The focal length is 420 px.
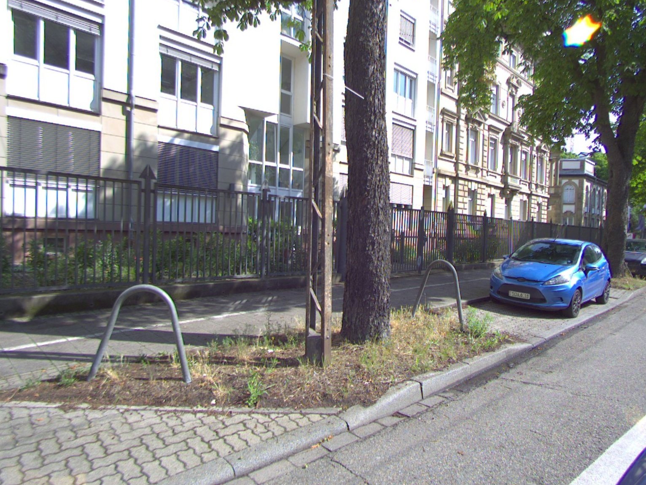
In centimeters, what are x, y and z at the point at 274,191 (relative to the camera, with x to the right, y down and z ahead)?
(-198, -199, 1701)

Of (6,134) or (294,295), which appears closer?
(294,295)

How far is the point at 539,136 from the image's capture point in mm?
16236

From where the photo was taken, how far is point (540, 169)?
36.6 meters

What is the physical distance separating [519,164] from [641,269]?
18333mm

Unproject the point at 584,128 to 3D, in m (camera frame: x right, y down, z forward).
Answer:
(7.97, -3.35, 12.68)

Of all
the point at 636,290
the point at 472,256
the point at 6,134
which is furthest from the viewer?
the point at 472,256

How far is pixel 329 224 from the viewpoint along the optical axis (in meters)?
4.14

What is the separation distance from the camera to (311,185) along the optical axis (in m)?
4.24

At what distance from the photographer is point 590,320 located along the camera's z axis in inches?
313

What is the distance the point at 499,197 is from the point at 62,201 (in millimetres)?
27638

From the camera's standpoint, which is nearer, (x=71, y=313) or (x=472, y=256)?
(x=71, y=313)

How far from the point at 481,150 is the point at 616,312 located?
2098 centimetres

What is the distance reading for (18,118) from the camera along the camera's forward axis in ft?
35.0

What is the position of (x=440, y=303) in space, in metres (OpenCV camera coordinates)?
(2.30, 1.15, 8.17)

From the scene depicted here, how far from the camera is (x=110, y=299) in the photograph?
671 cm

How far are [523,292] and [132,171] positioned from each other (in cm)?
1102

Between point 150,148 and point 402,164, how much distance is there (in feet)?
44.2

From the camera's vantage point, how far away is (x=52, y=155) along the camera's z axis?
11210 millimetres

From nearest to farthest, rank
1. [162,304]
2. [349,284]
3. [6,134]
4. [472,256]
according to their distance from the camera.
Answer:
[349,284]
[162,304]
[6,134]
[472,256]

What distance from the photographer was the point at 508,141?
30888 mm

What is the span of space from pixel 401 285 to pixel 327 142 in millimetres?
6674

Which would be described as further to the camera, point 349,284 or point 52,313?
point 52,313
